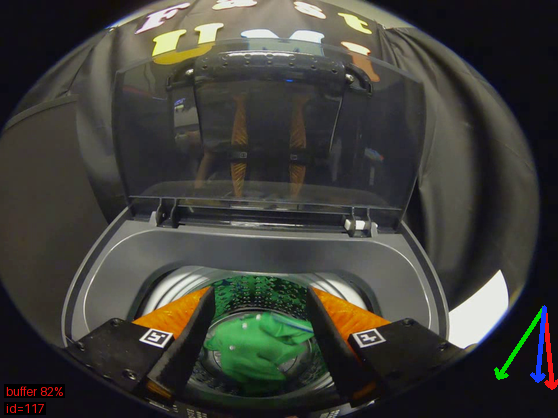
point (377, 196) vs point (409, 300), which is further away point (377, 196)
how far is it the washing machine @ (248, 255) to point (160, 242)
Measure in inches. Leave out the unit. 4.6
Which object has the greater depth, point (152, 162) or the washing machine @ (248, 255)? washing machine @ (248, 255)
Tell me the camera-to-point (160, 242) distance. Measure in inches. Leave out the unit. 8.0
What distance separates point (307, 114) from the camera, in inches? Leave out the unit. 6.4
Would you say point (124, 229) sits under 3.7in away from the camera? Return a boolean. false
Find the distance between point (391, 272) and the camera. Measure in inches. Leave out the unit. 7.8
